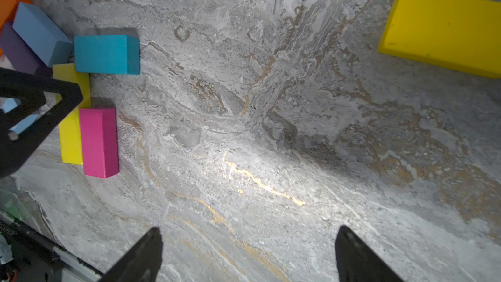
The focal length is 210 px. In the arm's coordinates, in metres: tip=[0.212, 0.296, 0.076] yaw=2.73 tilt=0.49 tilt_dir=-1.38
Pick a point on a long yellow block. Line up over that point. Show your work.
Long yellow block: at (64, 70)
Going straight down, the gripper lands at: (278, 183)
Gap right in the image: about -0.199 m
Gap up in the image: about 0.083 m
Image right, in the arm's axes = (cos(yaw), sin(yaw)) = (cos(2.73), sin(2.73)) = (-0.916, 0.400)
Image up, in the arm's axes = (-sin(yaw), cos(yaw)) = (-0.400, -0.916)
Move = gap right * image right + gap up * image up = -0.199 * (-0.916, 0.400) + 0.083 * (-0.400, -0.916) = (0.149, -0.156) m
Goal = tip + move = (0.212, 0.296) + (0.149, -0.156) = (0.361, 0.140) m
Distance to move = sqrt(0.149^2 + (-0.156)^2) = 0.216 m
Lined up already (within 0.02 m)? 0.216 >= 0.02, so no
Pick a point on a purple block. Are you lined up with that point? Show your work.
Purple block: at (25, 61)
Going straight down, the gripper lands at: (278, 183)
Gap right in the image: about -0.251 m
Gap up in the image: about 0.093 m
Image right, in the arm's axes = (cos(yaw), sin(yaw)) = (cos(2.73), sin(2.73)) = (-0.916, 0.400)
Image up, in the arm's axes = (-sin(yaw), cos(yaw)) = (-0.400, -0.916)
Move = gap right * image right + gap up * image up = -0.251 * (-0.916, 0.400) + 0.093 * (-0.400, -0.916) = (0.193, -0.186) m
Goal = tip + move = (0.212, 0.296) + (0.193, -0.186) = (0.405, 0.110) m
Distance to move = sqrt(0.193^2 + (-0.186)^2) = 0.268 m
Lined up (within 0.02 m)? 0.268 >= 0.02, so no
